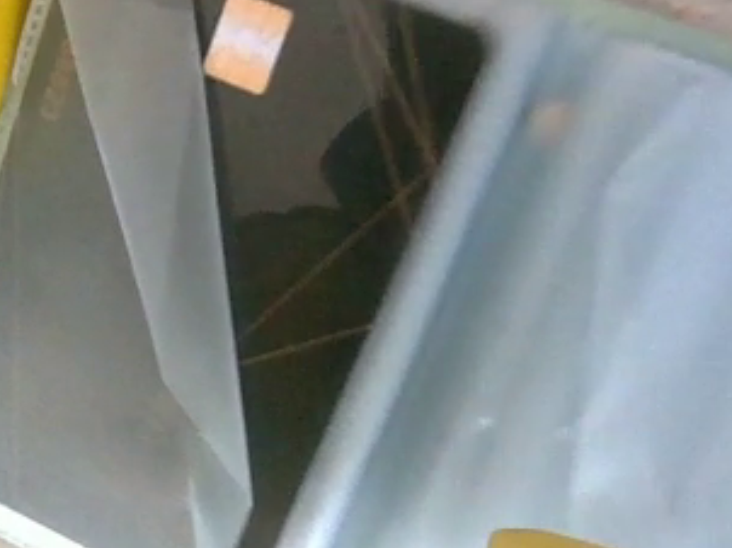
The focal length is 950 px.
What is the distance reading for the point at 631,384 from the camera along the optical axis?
0.416ft

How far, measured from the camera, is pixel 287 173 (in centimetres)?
11.8

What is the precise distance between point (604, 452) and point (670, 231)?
30 millimetres

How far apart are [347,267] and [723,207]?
44 millimetres

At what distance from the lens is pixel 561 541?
0.298ft

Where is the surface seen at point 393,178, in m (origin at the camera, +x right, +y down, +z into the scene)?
(0.003, -0.012, 0.116)

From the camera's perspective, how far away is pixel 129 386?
13.5 cm

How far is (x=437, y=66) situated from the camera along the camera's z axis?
114 mm

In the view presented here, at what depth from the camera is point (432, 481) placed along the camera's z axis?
0.13 metres

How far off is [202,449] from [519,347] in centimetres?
4.6

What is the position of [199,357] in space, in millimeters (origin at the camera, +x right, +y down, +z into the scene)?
(-23, 12, 131)

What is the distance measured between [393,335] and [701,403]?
3.9 cm

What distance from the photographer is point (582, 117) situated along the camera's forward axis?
0.394 ft

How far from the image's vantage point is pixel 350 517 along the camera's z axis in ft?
0.43

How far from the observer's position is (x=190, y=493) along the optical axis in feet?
0.45

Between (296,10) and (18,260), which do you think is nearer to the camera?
(296,10)

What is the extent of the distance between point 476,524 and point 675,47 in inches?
2.64

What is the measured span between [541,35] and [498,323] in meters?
0.04

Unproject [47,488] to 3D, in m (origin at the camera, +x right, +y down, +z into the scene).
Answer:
(-0.049, 0.033, 0.143)

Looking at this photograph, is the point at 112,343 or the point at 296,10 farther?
the point at 112,343
